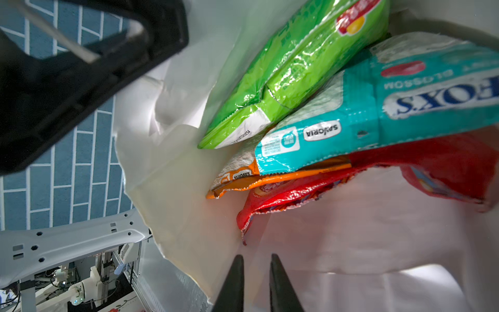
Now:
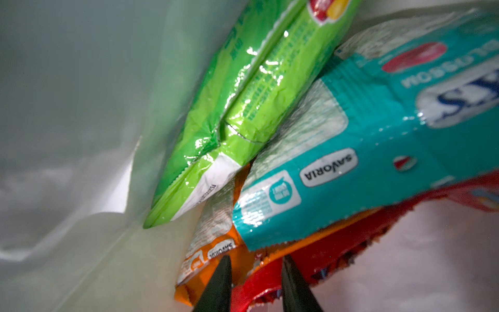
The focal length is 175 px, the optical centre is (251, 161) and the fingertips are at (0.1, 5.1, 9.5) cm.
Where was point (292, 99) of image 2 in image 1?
[315, 81]
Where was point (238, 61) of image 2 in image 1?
[285, 47]
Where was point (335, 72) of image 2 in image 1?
[354, 67]
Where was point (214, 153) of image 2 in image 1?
[255, 107]
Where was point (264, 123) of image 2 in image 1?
[292, 94]
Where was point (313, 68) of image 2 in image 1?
[334, 63]
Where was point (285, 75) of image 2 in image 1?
[312, 64]
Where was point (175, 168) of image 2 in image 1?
[226, 111]
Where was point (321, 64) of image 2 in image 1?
[343, 60]
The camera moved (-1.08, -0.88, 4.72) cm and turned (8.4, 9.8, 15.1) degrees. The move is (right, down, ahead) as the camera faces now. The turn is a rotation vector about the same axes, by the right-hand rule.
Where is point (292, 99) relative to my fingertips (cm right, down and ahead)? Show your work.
Same point in image 1: (315, 81)
Lens distortion: small
With the camera's turn undone = (315, 81) rotated by (-8.4, -9.8, -15.1) degrees = (263, 104)
Parallax in x = 263 - 292 = -29 px
Pixels from centre = 263 - 251 = 12 px
Depth = (focal length * move right - pixels from centre * move ahead) / parallax = (175 * (-1.08) - 12 * 4.72) / (-29) = (-189 - 56.64) / (-29) = -245.64 / (-29) = 8.5 cm
Right of the camera ≈ 2.0 cm
Down from the camera ≈ -2.8 cm
Offset = (right, down, depth) - fingertips = (2.0, -2.8, 8.5) - (0.1, 5.1, 9.5) = (1.9, -7.9, -1.0) cm
Is that point where the fingertips would close? no
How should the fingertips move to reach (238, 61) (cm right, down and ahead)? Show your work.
Same point in image 1: (285, 47)
Lens distortion: small, but non-square pixels can throw off triangulation
Depth ≈ 7.7 cm
Right of the camera ≈ -0.6 cm
Down from the camera ≈ -4.1 cm
Offset = (right, down, depth) - fingertips = (-0.6, -4.1, 7.7) - (0.1, 5.1, 9.5) = (-0.7, -9.2, -1.8) cm
Is that point where the fingertips would close? no
